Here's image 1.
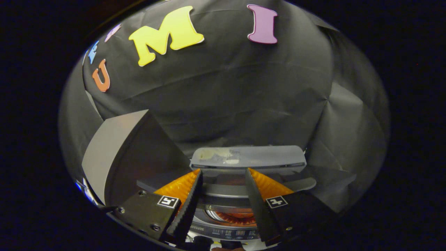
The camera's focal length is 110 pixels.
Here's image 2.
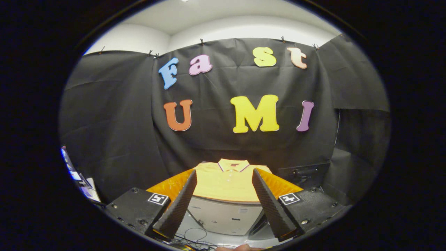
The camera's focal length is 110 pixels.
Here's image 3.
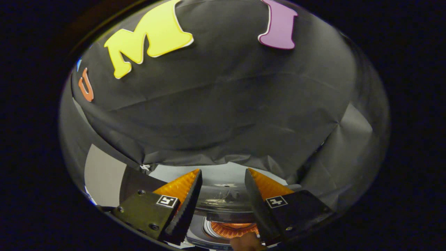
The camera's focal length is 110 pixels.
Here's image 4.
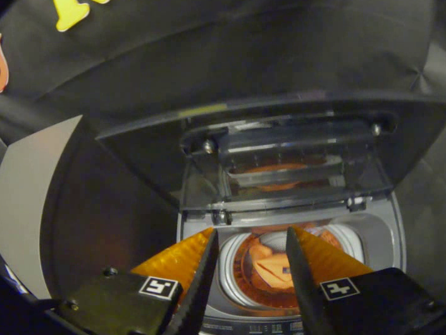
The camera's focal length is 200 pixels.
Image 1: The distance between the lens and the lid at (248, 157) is 31.1 cm.
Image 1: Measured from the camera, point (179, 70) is 42.3 cm away.
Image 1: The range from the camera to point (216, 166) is 31.1 cm.
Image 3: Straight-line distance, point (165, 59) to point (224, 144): 75.3 cm.
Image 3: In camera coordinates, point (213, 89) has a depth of 38.8 cm.
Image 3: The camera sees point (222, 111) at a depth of 50.1 cm.
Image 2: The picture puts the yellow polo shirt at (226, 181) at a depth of 41.9 cm.
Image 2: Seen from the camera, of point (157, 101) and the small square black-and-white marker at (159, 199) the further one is point (157, 101).
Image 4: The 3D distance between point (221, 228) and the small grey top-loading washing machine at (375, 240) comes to 25.2 cm.
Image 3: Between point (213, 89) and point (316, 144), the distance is 61.7 cm.
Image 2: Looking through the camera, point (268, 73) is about 70.3 cm away.
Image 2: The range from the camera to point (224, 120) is 86.0 cm.
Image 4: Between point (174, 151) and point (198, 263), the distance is 11.9 cm.
